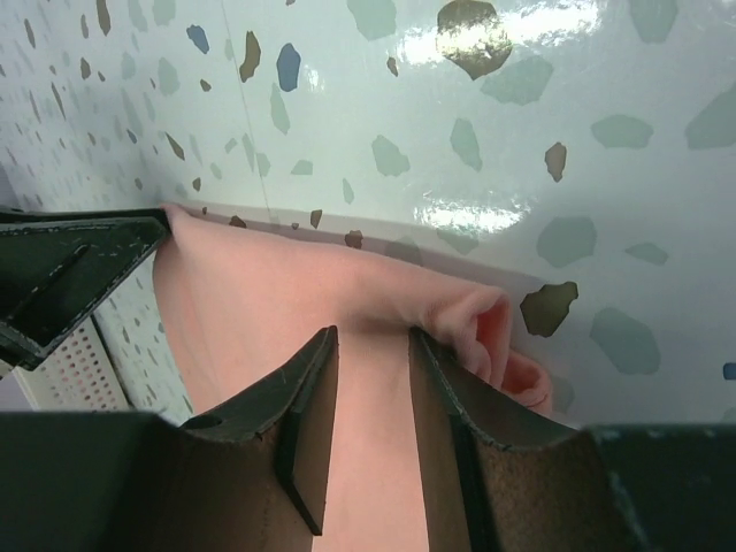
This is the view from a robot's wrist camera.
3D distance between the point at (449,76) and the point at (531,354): 7.9 centimetres
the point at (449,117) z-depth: 11.9 centimetres
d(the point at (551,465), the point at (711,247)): 7.6 centimetres
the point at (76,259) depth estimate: 21.5 centimetres
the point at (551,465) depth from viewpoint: 3.9 centimetres
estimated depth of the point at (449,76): 11.4 centimetres
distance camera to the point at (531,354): 13.0 centimetres
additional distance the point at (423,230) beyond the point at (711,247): 4.9 centimetres
